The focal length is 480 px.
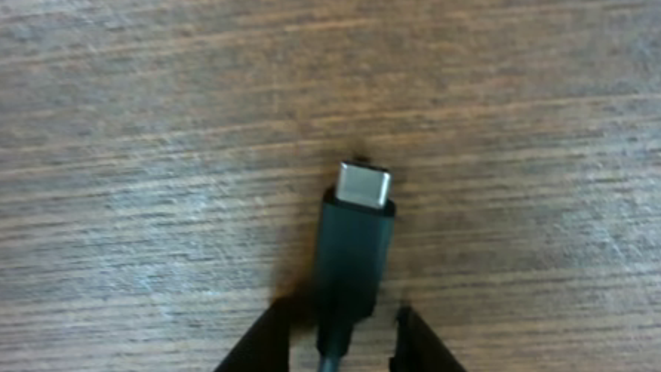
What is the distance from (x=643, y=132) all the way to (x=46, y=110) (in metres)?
0.10

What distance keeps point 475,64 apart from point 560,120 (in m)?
0.02

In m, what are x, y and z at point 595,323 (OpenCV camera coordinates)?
(0.052, 0.027, 0.095)

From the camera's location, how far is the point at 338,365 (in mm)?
103

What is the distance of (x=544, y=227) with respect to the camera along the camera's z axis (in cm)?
8.4

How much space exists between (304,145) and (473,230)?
34mm

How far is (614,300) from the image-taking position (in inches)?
3.61

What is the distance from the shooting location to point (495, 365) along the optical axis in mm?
102

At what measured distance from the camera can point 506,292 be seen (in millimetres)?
92

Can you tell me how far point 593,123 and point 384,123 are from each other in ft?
0.11

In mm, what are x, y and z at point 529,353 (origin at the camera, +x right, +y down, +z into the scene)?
(41, 34, 99)

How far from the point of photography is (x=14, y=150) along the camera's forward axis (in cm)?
8.2

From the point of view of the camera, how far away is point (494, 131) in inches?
2.98

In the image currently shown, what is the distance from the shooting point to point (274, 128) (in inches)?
3.05

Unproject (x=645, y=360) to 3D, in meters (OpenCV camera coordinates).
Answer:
(0.065, 0.036, 0.099)

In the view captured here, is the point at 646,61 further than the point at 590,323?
No

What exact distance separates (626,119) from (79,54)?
0.09 metres

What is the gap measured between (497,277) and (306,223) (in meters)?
0.04

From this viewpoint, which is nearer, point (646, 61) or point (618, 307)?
point (646, 61)

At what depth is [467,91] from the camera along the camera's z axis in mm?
73

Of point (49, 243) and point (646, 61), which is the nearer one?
point (646, 61)
